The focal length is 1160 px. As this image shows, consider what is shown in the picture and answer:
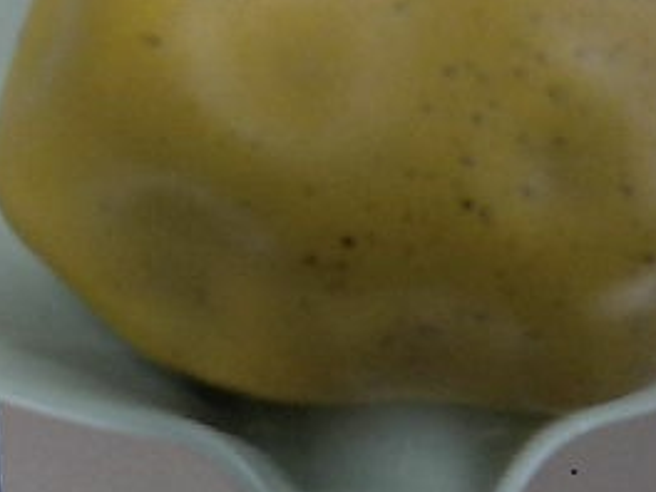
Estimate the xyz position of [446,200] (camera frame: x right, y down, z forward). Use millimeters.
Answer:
(12, -5, 115)

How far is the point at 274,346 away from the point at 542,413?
0.120 ft

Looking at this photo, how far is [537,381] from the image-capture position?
0.125 meters

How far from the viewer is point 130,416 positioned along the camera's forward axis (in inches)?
5.40

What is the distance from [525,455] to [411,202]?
40 millimetres

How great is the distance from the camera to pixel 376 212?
11.5 centimetres

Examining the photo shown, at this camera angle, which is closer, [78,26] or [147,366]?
[78,26]

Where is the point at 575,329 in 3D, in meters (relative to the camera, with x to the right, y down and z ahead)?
(0.025, 0.009, 0.119)

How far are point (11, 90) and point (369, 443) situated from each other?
6.0cm

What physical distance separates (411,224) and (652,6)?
0.117 ft

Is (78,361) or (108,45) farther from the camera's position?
(78,361)

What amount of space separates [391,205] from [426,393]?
27mm

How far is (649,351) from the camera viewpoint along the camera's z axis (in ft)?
0.410

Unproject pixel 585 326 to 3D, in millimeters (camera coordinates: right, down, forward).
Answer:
(26, 8, 119)

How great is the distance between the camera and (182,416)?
0.140m

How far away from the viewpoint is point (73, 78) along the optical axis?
0.122 m

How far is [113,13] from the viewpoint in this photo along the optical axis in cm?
12.0

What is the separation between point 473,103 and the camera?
4.55 inches

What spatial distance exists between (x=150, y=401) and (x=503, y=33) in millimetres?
61

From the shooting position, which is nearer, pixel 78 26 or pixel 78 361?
pixel 78 26

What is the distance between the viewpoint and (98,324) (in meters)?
0.155
